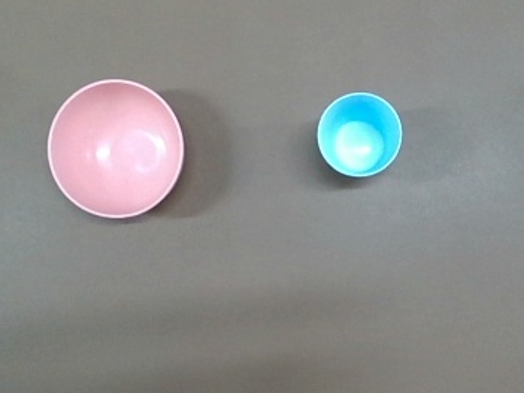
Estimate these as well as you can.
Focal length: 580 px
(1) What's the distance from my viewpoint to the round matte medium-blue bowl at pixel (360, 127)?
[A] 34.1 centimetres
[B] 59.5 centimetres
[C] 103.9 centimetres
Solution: [B] 59.5 centimetres
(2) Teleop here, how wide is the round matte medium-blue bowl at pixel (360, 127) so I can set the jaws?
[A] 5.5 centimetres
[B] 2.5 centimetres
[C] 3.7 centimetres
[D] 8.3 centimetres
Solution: [D] 8.3 centimetres
